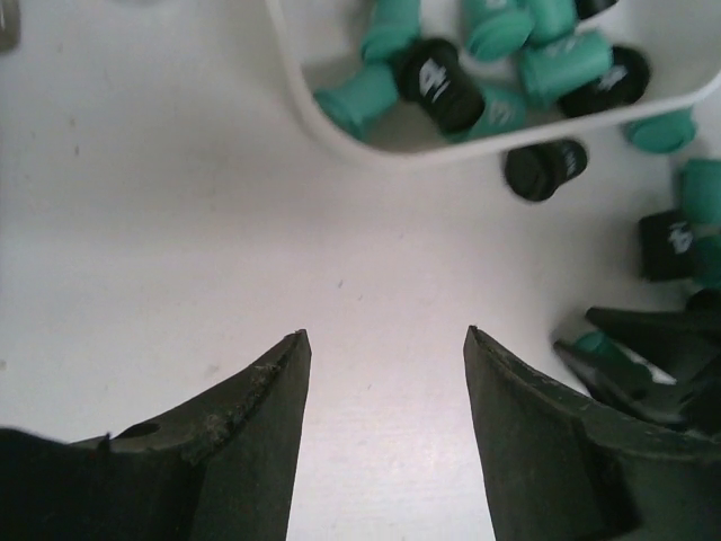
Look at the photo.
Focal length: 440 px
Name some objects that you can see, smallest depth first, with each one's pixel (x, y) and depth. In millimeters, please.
1. black cylindrical cap: [429, 74], 214 mm
2. white plastic bin: [319, 40], 241 mm
3. black cylindrical cap: [536, 173], 247 mm
4. black cylindrical cap: [626, 81], 255 mm
5. black cylindrical cap: [667, 245], 275 mm

